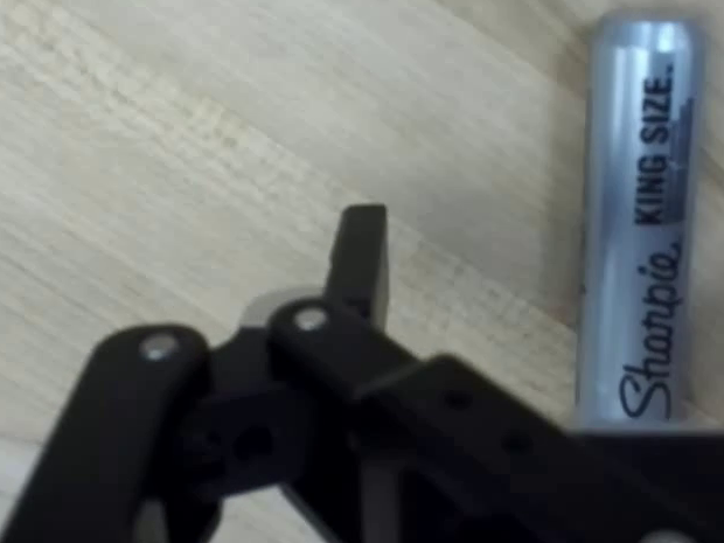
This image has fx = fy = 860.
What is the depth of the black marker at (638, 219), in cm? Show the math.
Physical span ~ 2.0 cm
Opposite edges: (585, 217), (692, 222)
Span in the image = sqrt((692 - 585)**2 + (222 - 217)**2) = 107 px
Depth = focal length * physical span / span in the image = 860 * 2.0 / 107 = 16.1 cm
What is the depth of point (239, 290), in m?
0.183
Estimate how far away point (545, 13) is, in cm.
16.5
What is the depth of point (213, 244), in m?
0.180
